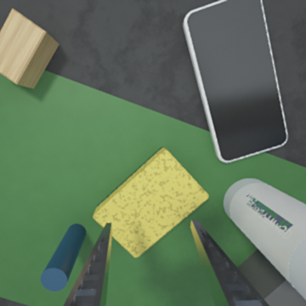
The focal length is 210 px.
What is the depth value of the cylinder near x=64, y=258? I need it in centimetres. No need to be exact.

Around 17 cm.

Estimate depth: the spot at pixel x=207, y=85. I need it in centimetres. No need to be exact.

The camera is 20 cm from the spot at pixel x=207, y=85.

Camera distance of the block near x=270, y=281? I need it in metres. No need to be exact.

0.21 m or so.

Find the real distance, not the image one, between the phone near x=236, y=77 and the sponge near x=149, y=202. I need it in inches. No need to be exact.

Roughly 6 in.

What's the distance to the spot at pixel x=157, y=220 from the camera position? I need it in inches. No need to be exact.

It's about 8 in away.

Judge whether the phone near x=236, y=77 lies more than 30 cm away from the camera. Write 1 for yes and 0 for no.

0

